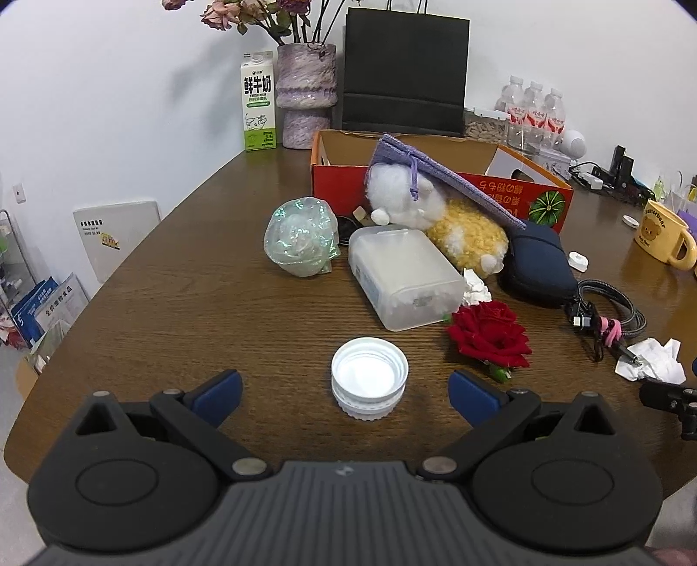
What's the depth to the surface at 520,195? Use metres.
0.335 metres
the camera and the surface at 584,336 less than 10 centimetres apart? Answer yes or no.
No
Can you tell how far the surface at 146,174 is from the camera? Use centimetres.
81.1 centimetres
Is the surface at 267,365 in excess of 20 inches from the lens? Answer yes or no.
No
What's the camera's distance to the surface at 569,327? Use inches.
9.3 inches
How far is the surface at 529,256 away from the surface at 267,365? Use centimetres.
24.4 centimetres
